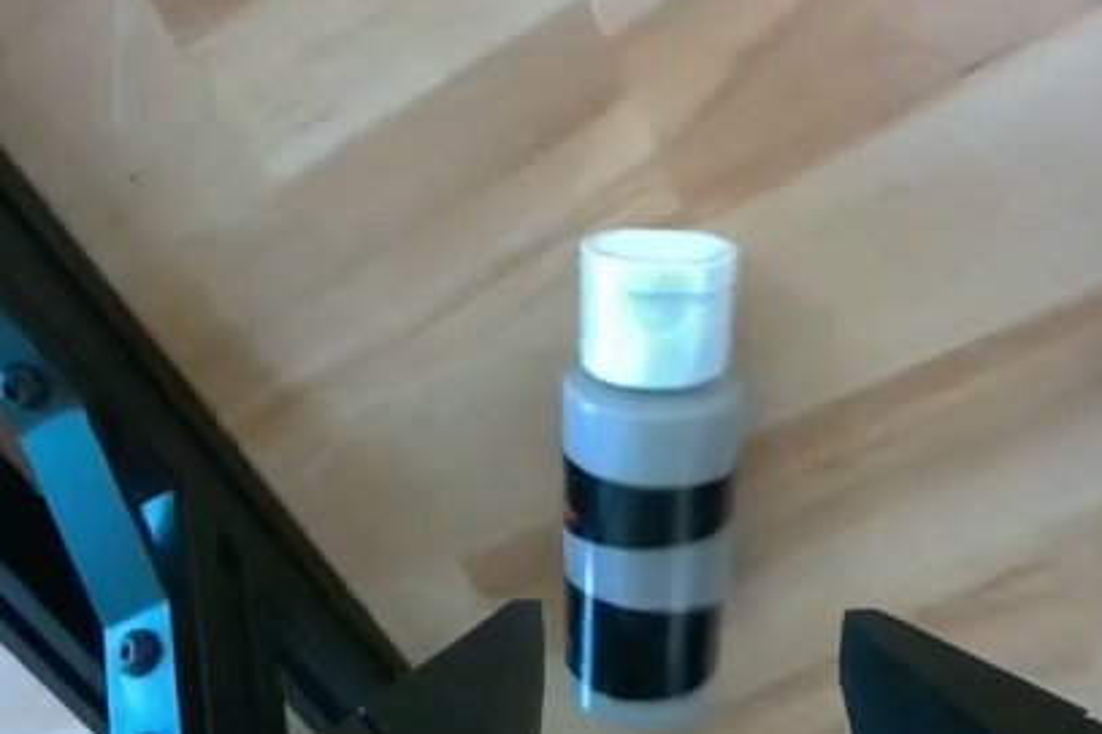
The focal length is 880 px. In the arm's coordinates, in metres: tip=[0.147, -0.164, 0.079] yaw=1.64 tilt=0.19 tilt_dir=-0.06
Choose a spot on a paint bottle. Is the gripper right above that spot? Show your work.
Paint bottle: pixel (651, 385)
Where the gripper would land: (682, 464)
Error right in the picture ≈ -0.006 m
Error up in the picture ≈ 0.012 m
Picture right, in the arm's axes = (cos(yaw), sin(yaw)) = (cos(1.64), sin(1.64)) = (-0.069, 0.998)
Picture up, in the arm's axes = (-sin(yaw), cos(yaw)) = (-0.998, -0.069)
Move = error right × picture right + error up × picture up = -0.006 × (-0.069, 0.998) + 0.012 × (-0.998, -0.069) = (-0.012, -0.007) m
Goal = tip + move = (0.147, -0.164) + (-0.012, -0.007) = (0.135, -0.171) m
Length of the move = √((-0.012)² + (-0.007)²) = 0.014 m
Lined up (within 0.02 m)? 0.014 < 0.02, so yes
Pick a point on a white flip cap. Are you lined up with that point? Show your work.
White flip cap: pixel (656, 274)
Where the gripper would land: (682, 464)
Error right in the picture ≈ -0.005 m
Error up in the picture ≈ 0.030 m
Picture right, in the arm's axes = (cos(yaw), sin(yaw)) = (cos(1.64), sin(1.64)) = (-0.069, 0.998)
Picture up, in the arm's axes = (-sin(yaw), cos(yaw)) = (-0.998, -0.069)
Move = error right × picture right + error up × picture up = -0.005 × (-0.069, 0.998) + 0.030 × (-0.998, -0.069) = (-0.030, -0.007) m
Goal = tip + move = (0.147, -0.164) + (-0.030, -0.007) = (0.117, -0.171) m
Length of the move = √((-0.030)² + (-0.007)²) = 0.031 m
Lined up (within 0.02 m)? 0.031 ≥ 0.02, so no
